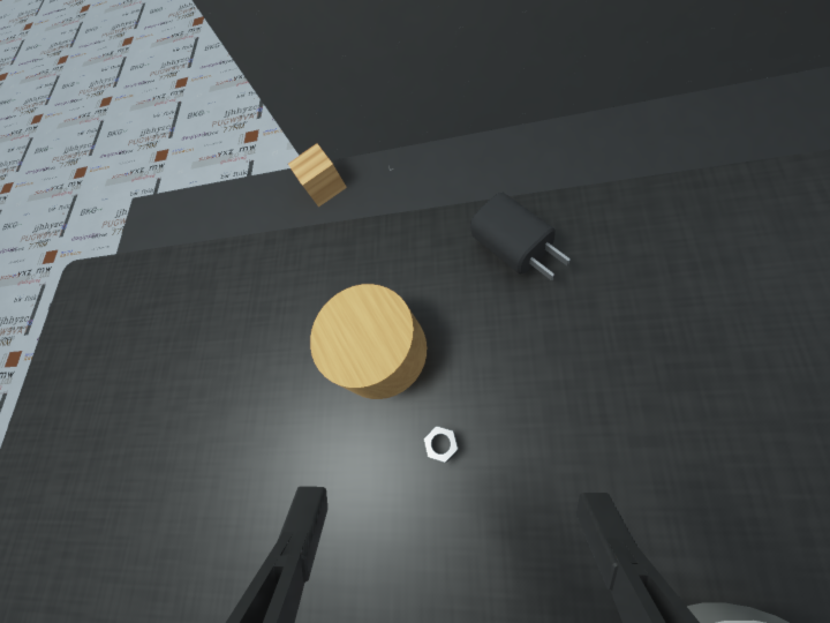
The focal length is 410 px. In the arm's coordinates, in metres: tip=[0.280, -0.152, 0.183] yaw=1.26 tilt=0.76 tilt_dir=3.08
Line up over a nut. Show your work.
Nut: at (431, 440)
Spot straight below the gripper: (480, 490)
Error right in the image ≈ -0.025 m
Error up in the image ≈ 0.025 m
Image right, in the arm's axes = (cos(yaw), sin(yaw)) = (cos(1.26), sin(1.26)) = (0.306, 0.952)
Image up, in the arm's axes = (-sin(yaw), cos(yaw)) = (-0.952, 0.306)
Move = error right × image right + error up × image up = -0.025 × (0.306, 0.952) + 0.025 × (-0.952, 0.306) = (-0.031, -0.016) m
Goal = tip + move = (0.280, -0.152) + (-0.031, -0.016) = (0.249, -0.168) m
Length of the move = √((-0.031)² + (-0.016)²) = 0.035 m
Lined up to begin with (within 0.02 m)? 0.035 ≥ 0.02, so no
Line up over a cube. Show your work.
Cube: at (317, 174)
Spot straight below the gripper: (480, 490)
Error right in the image ≈ -0.104 m
Error up in the image ≈ 0.200 m
Image right, in the arm's axes = (cos(yaw), sin(yaw)) = (cos(1.26), sin(1.26)) = (0.306, 0.952)
Image up, in the arm's axes = (-sin(yaw), cos(yaw)) = (-0.952, 0.306)
Move = error right × image right + error up × image up = -0.104 × (0.306, 0.952) + 0.200 × (-0.952, 0.306) = (-0.222, -0.038) m
Goal = tip + move = (0.280, -0.152) + (-0.222, -0.038) = (0.058, -0.190) m
Length of the move = √((-0.222)² + (-0.038)²) = 0.225 m
Lined up to begin with (within 0.02 m)? 0.225 ≥ 0.02, so no
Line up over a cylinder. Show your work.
Cylinder: at (368, 342)
Spot straight below the gripper: (480, 490)
Error right in the image ≈ -0.054 m
Error up in the image ≈ 0.073 m
Image right, in the arm's axes = (cos(yaw), sin(yaw)) = (cos(1.26), sin(1.26)) = (0.306, 0.952)
Image up, in the arm's axes = (-sin(yaw), cos(yaw)) = (-0.952, 0.306)
Move = error right × image right + error up × image up = -0.054 × (0.306, 0.952) + 0.073 × (-0.952, 0.306) = (-0.086, -0.029) m
Goal = tip + move = (0.280, -0.152) + (-0.086, -0.029) = (0.194, -0.181) m
Length of the move = √((-0.086)² + (-0.029)²) = 0.091 m
Lined up to begin with (within 0.02 m)? 0.091 ≥ 0.02, so no
